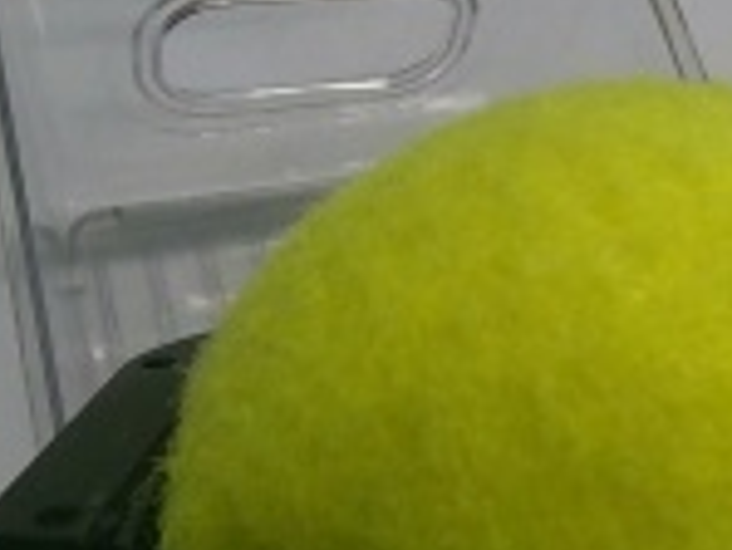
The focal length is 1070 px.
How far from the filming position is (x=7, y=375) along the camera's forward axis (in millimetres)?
211

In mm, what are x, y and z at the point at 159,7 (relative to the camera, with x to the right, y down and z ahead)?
(-32, -42, 178)

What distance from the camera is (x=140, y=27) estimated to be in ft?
0.595

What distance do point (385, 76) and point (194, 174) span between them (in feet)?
0.145

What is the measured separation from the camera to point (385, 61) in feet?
0.780

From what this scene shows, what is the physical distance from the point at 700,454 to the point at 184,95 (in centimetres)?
17.0

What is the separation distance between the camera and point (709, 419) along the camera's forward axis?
0.048 meters

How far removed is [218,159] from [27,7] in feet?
0.215

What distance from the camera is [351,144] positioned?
0.756 ft

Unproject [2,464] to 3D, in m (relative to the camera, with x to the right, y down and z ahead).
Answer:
(-0.066, 0.035, 0.203)

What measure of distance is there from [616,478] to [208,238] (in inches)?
7.20

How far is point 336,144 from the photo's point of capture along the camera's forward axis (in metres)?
0.230

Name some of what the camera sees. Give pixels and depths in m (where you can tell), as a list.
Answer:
- clear plastic tray (292, 71)
- yellow-green tennis ball (660, 537): 0.048 m

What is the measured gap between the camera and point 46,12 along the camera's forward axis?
171 mm

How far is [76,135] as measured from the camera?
210 millimetres
